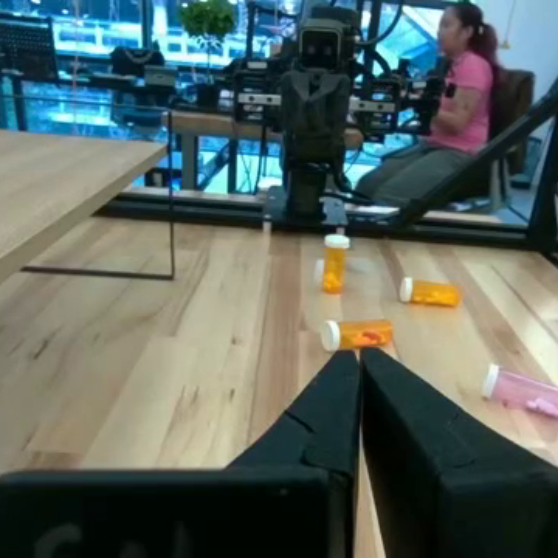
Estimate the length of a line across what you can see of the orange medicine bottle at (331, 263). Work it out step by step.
True span ≈ 6.5 cm
Endpoints: (327, 291), (336, 234)
Span in the image = √((336 - 327)² + (291 - 234)²) = 58 px
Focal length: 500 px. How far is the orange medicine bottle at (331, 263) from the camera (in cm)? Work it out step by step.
Distance from the camera = focal length × true span / span in the image = 500 × 6.5 / 58 = 56.0 cm
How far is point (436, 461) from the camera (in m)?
0.06
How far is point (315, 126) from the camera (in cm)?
53.7
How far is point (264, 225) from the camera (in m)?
0.74
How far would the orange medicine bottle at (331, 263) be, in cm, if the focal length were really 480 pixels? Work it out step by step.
Distance from the camera = focal length × true span / span in the image = 480 × 6.5 / 58 = 53.8 cm
